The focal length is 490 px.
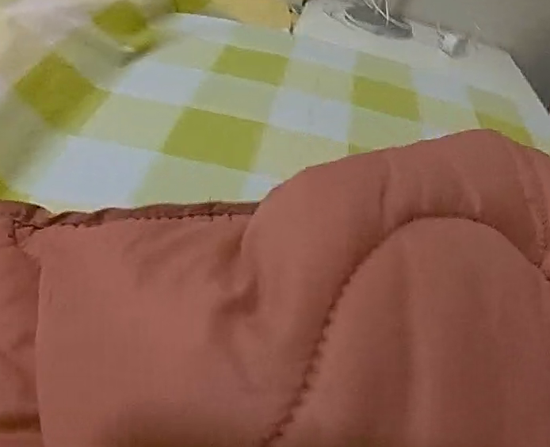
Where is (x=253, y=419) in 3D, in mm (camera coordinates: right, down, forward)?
(-6, 42, 99)

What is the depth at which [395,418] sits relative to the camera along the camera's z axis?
9.8 centimetres

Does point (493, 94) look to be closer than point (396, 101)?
No

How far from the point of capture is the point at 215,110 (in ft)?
1.01

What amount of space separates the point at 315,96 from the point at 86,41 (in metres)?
0.17

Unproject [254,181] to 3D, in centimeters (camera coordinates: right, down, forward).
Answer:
(-1.1, -2.3, 26.5)

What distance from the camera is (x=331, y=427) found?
0.320ft

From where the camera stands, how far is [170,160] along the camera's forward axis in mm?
265

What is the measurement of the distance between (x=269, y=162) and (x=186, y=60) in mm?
129

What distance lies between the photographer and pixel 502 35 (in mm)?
953

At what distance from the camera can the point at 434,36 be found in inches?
36.53

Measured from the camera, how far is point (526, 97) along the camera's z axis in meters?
0.81

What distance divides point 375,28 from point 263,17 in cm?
21.7

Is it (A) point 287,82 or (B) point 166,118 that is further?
(A) point 287,82

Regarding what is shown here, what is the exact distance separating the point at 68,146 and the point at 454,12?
3.093 feet

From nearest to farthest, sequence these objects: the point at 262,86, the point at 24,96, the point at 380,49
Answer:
the point at 24,96 → the point at 262,86 → the point at 380,49

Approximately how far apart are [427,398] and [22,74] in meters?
0.28

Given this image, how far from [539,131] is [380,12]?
649mm

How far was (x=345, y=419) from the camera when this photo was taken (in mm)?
98

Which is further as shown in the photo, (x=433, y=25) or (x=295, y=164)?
(x=433, y=25)

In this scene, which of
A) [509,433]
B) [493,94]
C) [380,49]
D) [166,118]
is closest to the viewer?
[509,433]

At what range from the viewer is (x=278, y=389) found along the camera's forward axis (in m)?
0.10

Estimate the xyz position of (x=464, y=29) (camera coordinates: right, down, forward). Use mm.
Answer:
(399, -436, 964)
